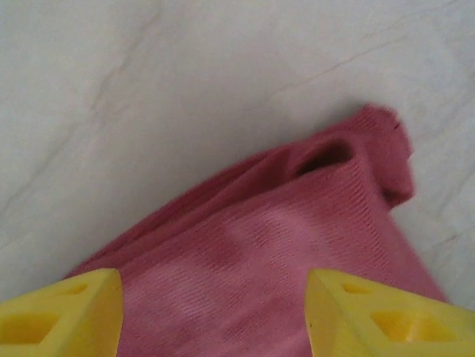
Suppose you drive the end effector forward by 6 centimetres. Would you still come up short of the red cloth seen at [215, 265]?
No
How far laterally do the gripper fingers have to travel to be aligned with the red cloth? Tell me briefly.
Estimate: 0.1 centimetres right.
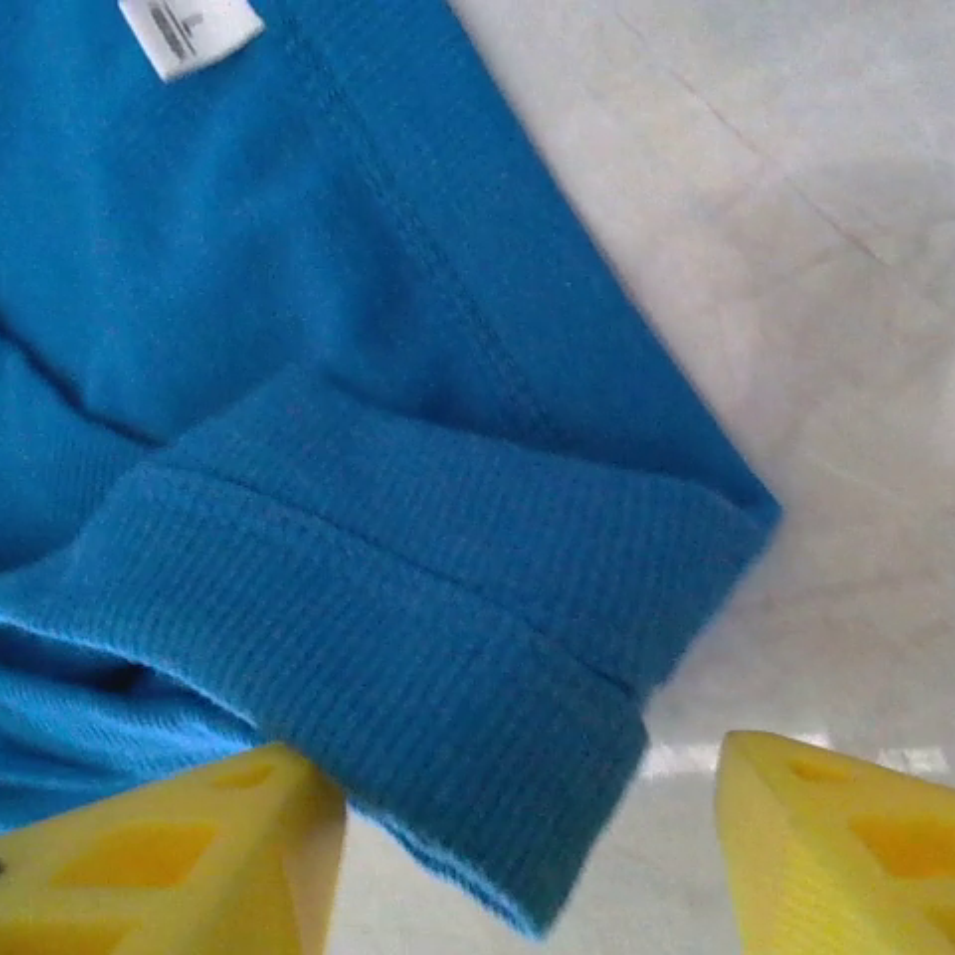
Suppose you drive the end effector forward by 4 centimetres. Would you still come up short of the blue cloth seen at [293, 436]?
No
How far laterally do the gripper fingers have to travel to be aligned with the small white label? Tell me briefly.
Estimate: 5.0 centimetres left.
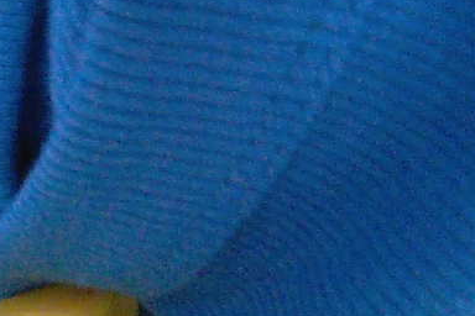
How far laterally do the gripper fingers have to travel to be aligned with the blue cloth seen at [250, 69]? Tell me briefly.
Estimate: 0.4 centimetres right.
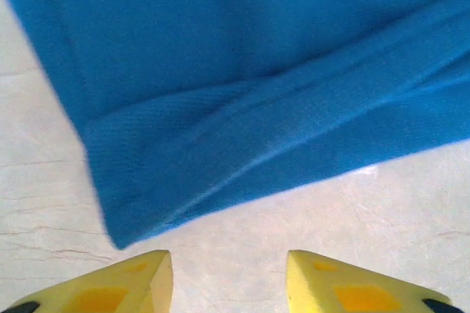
How far laterally do the gripper fingers have to travel to be aligned with the blue cloth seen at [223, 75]? Tell me briefly.
Estimate: 0.2 centimetres left.
